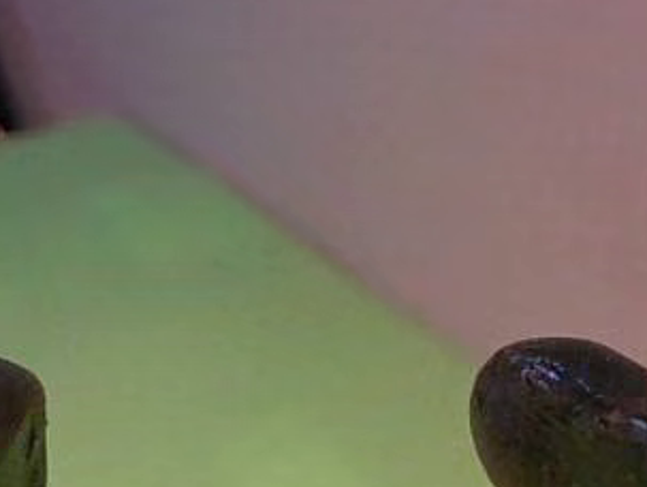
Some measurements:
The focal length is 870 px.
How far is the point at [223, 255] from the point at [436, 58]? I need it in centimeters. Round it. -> 16
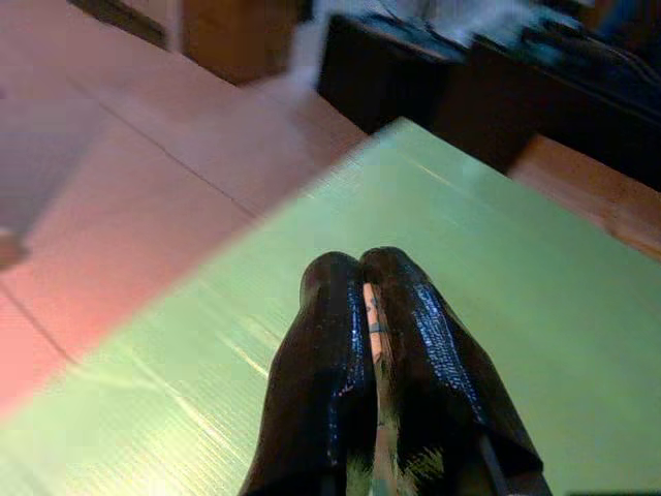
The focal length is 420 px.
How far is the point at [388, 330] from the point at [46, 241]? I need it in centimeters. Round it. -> 101
